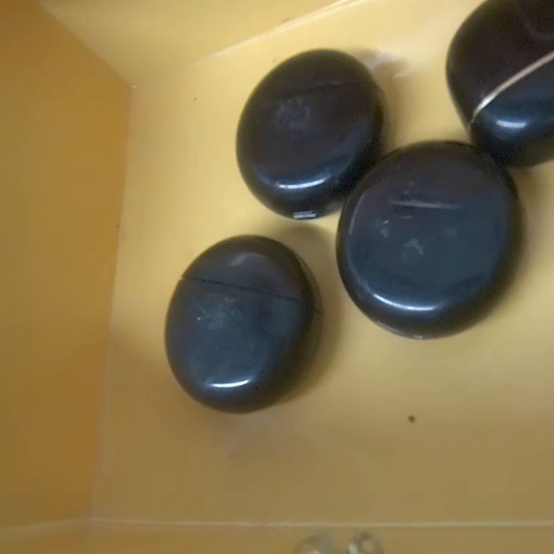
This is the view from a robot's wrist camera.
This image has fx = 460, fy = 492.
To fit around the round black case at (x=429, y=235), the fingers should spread 4.4 centimetres.
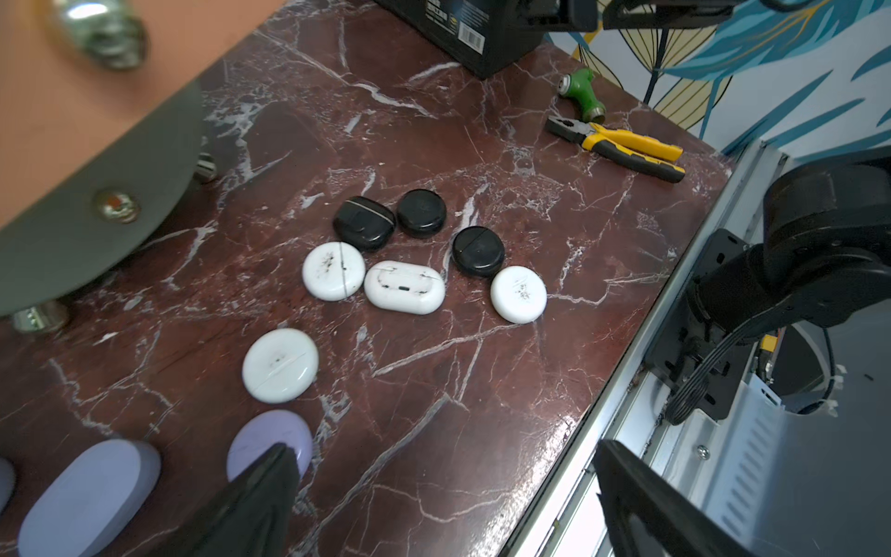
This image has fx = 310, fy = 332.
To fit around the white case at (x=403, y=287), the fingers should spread 3.8 centimetres.
